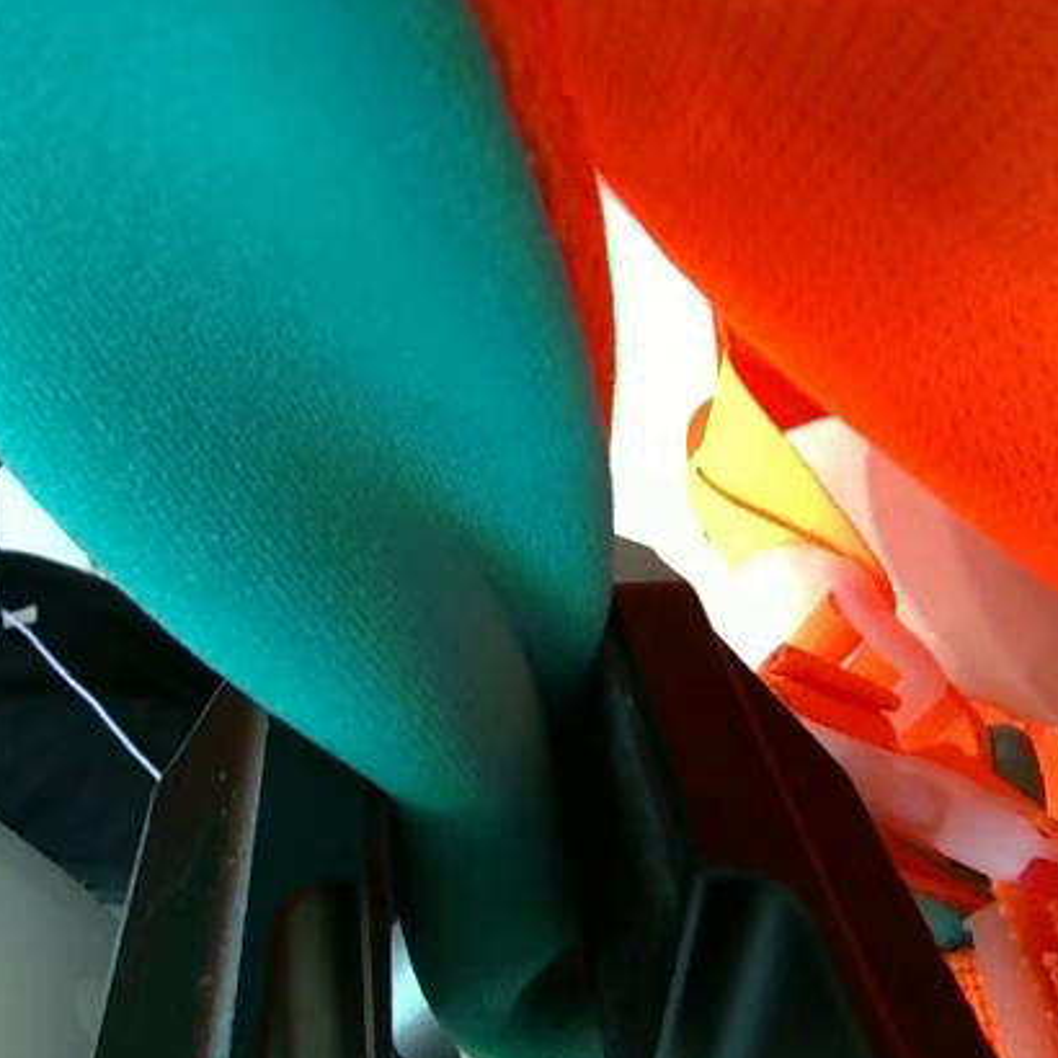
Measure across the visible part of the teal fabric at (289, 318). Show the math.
True span ≈ 3.2 cm
Edge pixels: (39, 500), (520, 152)
Apparent span = √((520 - 39)² + (500 - 152)²) = 594 px
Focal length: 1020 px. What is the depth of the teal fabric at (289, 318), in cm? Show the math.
Depth = focal length · true span / apparent span = 1020 · 3.2 / 594 = 5.5 cm
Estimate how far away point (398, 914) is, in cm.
6.9
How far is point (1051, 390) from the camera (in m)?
0.082
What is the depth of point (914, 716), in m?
0.139
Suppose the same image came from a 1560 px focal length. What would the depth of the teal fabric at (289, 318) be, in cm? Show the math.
Depth = focal length · true span / apparent span = 1560 · 3.2 / 594 = 8.4 cm
